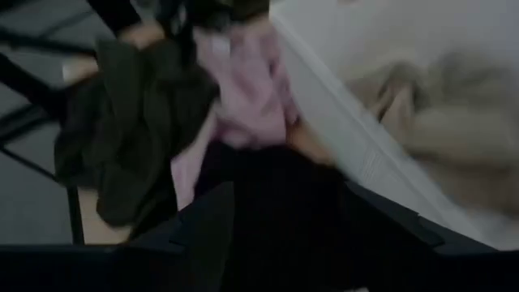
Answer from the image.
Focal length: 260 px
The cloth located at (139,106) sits 0.392 metres from the gripper's fingertips.
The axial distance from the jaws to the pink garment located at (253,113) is 0.337 metres.
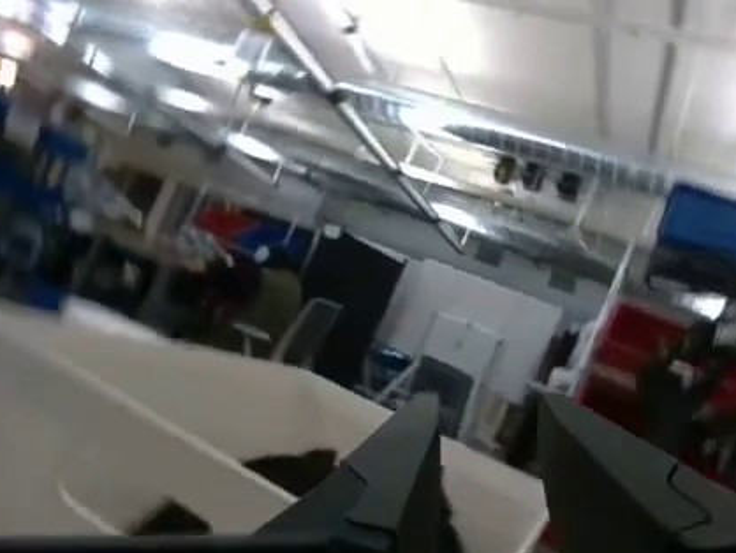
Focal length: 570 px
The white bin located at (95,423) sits 0.184 metres from the gripper's fingertips.
